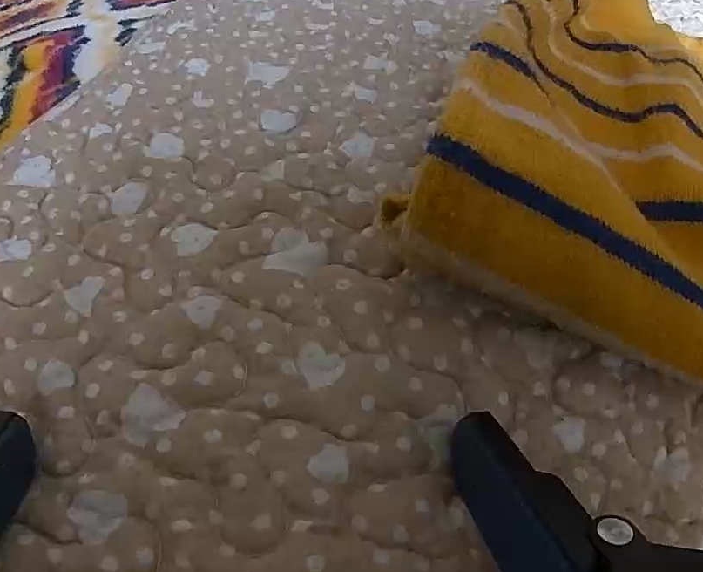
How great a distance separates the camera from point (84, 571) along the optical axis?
78 millimetres

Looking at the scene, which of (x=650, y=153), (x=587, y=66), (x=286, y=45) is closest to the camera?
(x=650, y=153)

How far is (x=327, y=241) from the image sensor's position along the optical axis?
5.75 inches

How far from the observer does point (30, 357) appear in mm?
109

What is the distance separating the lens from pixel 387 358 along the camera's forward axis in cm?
12.4

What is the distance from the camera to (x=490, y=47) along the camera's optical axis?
0.440 feet

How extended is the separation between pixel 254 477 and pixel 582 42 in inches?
7.48

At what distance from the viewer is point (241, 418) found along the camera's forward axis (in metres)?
0.108

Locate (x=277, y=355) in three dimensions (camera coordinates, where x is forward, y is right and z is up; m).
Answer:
(0.120, -0.017, -0.016)

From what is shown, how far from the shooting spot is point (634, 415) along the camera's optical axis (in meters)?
0.121

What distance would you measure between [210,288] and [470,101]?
0.257ft

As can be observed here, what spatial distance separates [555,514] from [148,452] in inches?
3.06

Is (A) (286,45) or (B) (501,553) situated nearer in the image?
(B) (501,553)

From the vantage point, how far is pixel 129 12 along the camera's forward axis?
0.831 ft

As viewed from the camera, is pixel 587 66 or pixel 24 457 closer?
pixel 24 457

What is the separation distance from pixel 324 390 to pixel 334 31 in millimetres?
185

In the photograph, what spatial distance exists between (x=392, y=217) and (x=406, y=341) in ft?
0.135

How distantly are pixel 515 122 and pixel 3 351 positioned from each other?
0.434 ft

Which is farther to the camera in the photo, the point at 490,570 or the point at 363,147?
the point at 363,147

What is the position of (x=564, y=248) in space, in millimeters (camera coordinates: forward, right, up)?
(111, 47, 8)

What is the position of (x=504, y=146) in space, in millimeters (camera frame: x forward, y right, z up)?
(113, 35, 30)

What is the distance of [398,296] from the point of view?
137 millimetres

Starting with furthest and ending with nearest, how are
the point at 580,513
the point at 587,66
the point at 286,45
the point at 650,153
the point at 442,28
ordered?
the point at 442,28 > the point at 286,45 > the point at 587,66 > the point at 650,153 > the point at 580,513
